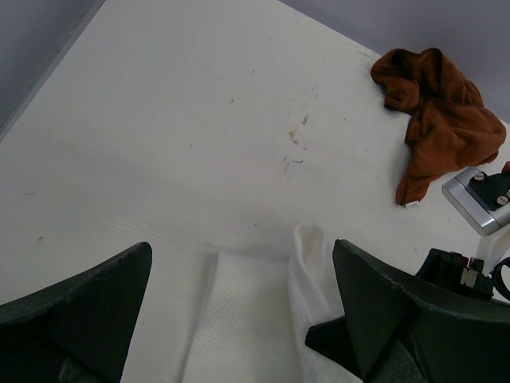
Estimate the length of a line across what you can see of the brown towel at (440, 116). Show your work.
True span ≈ 19.3 cm
Opposite edges: (427, 49), (452, 170)
Apparent span = √((452 - 427)² + (170 - 49)²) = 124 px
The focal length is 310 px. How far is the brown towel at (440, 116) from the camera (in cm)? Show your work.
Distance from the camera = focal length × true span / apparent span = 310 × 19.3 / 124 = 48.2 cm
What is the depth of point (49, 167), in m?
0.325
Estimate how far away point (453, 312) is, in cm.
6.5
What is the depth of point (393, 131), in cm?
49.4
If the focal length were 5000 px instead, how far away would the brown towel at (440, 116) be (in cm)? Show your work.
Distance from the camera = focal length × true span / apparent span = 5000 × 19.3 / 124 = 778.2 cm
